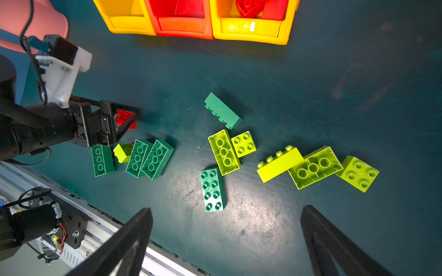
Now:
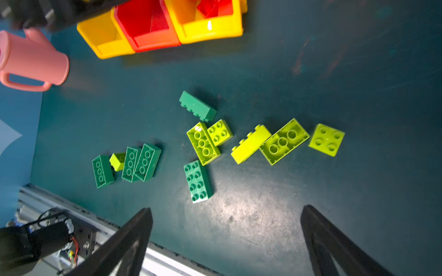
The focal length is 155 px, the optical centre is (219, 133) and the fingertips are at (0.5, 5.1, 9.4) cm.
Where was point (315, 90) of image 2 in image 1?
[352, 120]
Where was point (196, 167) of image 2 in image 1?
[214, 176]
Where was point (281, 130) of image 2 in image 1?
[313, 156]
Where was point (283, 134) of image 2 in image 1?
[315, 160]
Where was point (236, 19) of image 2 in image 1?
[285, 27]
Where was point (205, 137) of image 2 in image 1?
[228, 146]
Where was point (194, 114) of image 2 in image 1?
[219, 119]
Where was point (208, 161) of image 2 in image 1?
[229, 172]
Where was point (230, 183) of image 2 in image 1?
[246, 196]
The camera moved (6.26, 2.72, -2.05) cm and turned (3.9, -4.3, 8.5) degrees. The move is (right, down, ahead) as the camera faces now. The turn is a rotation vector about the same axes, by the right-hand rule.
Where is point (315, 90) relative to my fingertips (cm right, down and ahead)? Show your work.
In image 1: (352, 120)
Lens distortion: small
With the camera's turn undone = (352, 120) rotated by (-3.9, 4.3, -8.5) degrees = (369, 108)
Parallax in x = 369 − 315 = 54 px
Pixels from centre = 369 − 219 = 150 px
Depth = (focal length × move right − pixels from centre × move ahead) ÷ parallax = (155 × 6.26 − 150 × (-2.05)) ÷ 54 = (970.3 − (-307.5)) ÷ 54 = 1277.8 ÷ 54 = 23.7 cm
Right of the camera ≈ 14.6 cm
Down from the camera ≈ -6.1 cm
Offset = (right, down, depth) − fingertips = (14.6, -6.1, 23.7) − (0.5, 5.1, 9.4) = (14.1, -11.2, 14.3) cm
Between the fingers? no
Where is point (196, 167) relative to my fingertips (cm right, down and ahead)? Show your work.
In image 1: (214, 176)
Lens distortion: small
With the camera's turn undone = (214, 176) rotated by (-3.9, 4.3, -8.5) degrees = (233, 187)
Parallax in x = 233 − 196 = 37 px
Pixels from centre = 233 − 219 = 14 px
Depth = (focal length × move right − pixels from centre × move ahead) ÷ parallax = (155 × 6.26 − 14 × (-2.05)) ÷ 37 = (970.3 − (-28.7)) ÷ 37 = 999 ÷ 37 = 27.0 cm
Right of the camera ≈ -4.1 cm
Down from the camera ≈ 5.5 cm
Offset = (right, down, depth) − fingertips = (-4.1, 5.5, 27.0) − (0.5, 5.1, 9.4) = (-4.6, 0.4, 17.6) cm
Between the fingers? no
